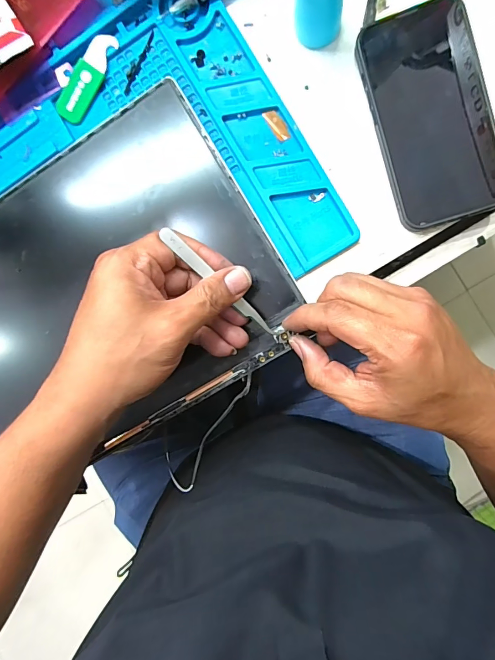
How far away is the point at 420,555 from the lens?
8.17 inches

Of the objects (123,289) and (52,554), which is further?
(52,554)

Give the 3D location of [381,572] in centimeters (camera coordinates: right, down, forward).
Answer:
(7.6, 13.8, 20.7)

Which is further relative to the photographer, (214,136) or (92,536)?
(92,536)

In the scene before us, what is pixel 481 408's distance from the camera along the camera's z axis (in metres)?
0.24

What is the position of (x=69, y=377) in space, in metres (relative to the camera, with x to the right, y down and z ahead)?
(-0.103, 0.028, 0.211)

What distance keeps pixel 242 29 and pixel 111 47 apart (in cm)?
10.3

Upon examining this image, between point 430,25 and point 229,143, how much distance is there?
0.16 metres

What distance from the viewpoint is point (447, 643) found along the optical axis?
0.545 ft

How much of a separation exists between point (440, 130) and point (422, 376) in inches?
7.09

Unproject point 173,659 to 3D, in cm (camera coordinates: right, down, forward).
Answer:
(-3.7, 16.7, 18.4)

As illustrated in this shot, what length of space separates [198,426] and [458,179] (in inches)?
20.51

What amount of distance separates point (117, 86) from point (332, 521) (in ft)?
1.20

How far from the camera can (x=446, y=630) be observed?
0.561 feet

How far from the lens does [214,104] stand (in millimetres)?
281

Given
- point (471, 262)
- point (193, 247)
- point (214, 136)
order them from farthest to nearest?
point (471, 262)
point (214, 136)
point (193, 247)

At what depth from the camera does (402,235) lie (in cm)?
27.7

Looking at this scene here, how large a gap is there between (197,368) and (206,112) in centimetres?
20.2

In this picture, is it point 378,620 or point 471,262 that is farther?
point 471,262

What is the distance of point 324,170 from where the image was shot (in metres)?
0.28

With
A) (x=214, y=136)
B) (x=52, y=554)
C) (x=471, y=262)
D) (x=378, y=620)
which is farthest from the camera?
(x=52, y=554)

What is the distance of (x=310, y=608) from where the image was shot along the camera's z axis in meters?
0.20

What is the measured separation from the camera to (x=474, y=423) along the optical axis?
0.788 feet
